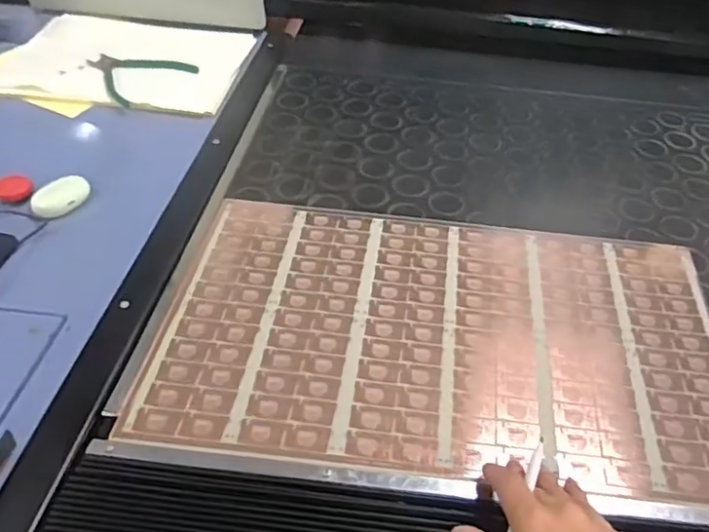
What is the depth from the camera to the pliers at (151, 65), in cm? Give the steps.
Opposite edges: (86, 63), (198, 72)
Physical size parallel to the image plane ≈ 15.7 cm
Apparent size = √((198 - 86)² + (72 - 63)²) = 112 px
Focal length ≈ 600 px
Distance from the camera = focal length × physical size / apparent size = 600 × 15.7 / 112 = 84.1 cm
